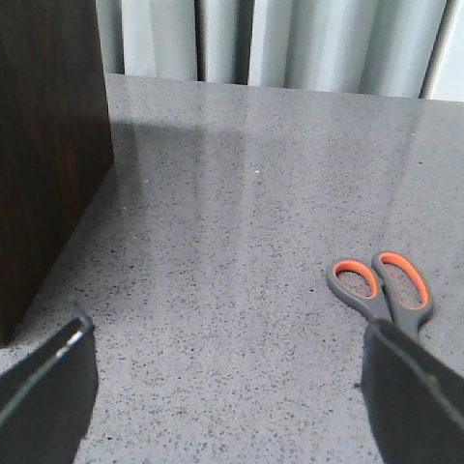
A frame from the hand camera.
(1) Looking at this photo, what's the depth of the scissors? Report lengths in cm. Answer in JSON.
Solution: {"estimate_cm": 35.6}
(2) What does the scissors measure across? Report lengths in cm. Answer in JSON.
Solution: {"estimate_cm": 7.6}
